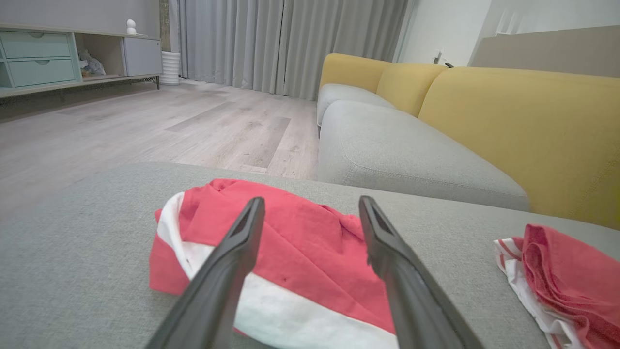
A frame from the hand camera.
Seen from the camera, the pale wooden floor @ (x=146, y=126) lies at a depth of 1.492 metres.
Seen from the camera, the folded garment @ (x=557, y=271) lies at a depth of 0.195 metres.
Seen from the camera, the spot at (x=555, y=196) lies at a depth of 0.617 metres.
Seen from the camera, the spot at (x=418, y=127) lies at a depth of 1.065 metres.
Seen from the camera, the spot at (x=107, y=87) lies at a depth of 2.203 metres.
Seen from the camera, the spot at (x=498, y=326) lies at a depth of 0.188 metres.
